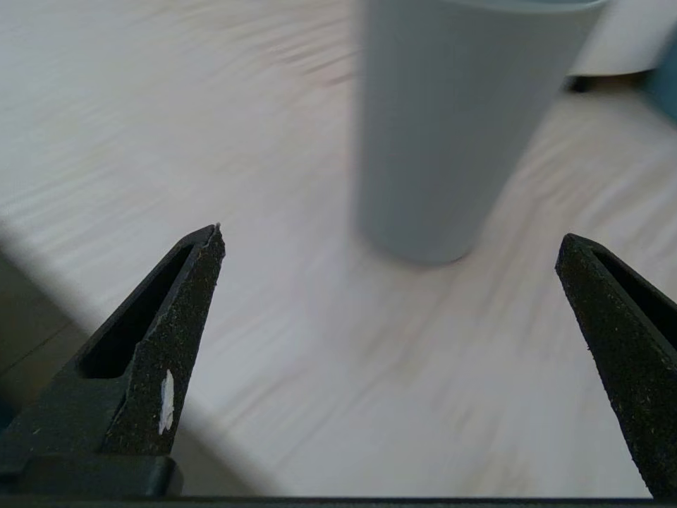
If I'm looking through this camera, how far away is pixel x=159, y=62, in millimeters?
328 millimeters
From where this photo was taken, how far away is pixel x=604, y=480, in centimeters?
15 centimeters
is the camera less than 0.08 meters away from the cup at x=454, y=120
no
